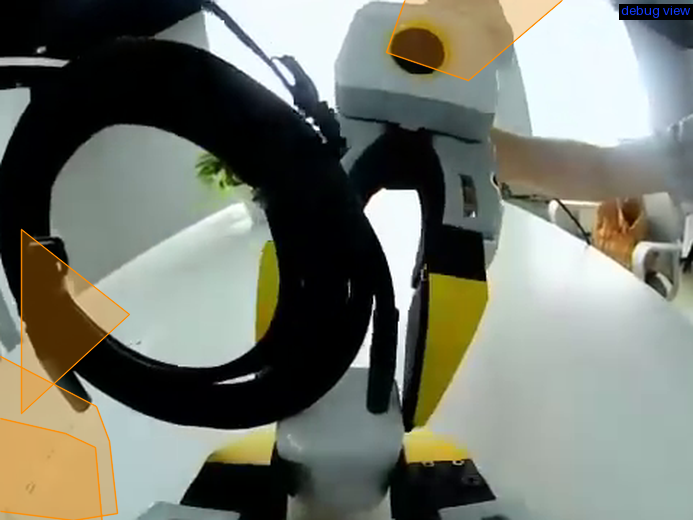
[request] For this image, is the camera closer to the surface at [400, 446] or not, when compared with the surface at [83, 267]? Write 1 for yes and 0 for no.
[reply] 1
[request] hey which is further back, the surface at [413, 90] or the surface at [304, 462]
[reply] The surface at [413, 90]
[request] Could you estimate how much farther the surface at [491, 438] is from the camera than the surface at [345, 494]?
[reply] ~5.9 cm
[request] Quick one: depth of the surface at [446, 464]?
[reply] ~7.4 cm
